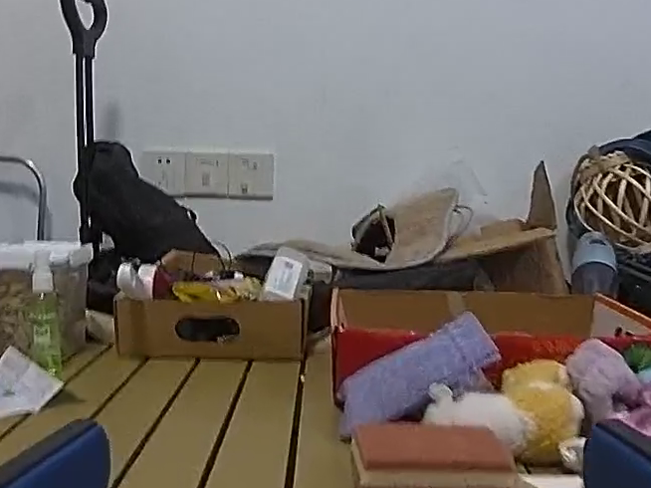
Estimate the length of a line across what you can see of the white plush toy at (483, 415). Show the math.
Physical size: about 7.9 cm
Edges: (431, 397), (529, 431)
Size in pixels = sqrt((529 - 431)^2 + (431 - 397)^2) = 104 px
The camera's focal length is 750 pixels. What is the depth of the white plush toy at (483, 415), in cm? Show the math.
Depth = focal length * physical size / size in pixels = 750 * 7.9 / 104 = 57.0 cm
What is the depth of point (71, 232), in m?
1.413
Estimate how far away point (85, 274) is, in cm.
84.1
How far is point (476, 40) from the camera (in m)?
1.415
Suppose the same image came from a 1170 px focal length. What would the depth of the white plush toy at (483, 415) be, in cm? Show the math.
Depth = focal length * physical size / size in pixels = 1170 * 7.9 / 104 = 88.9 cm
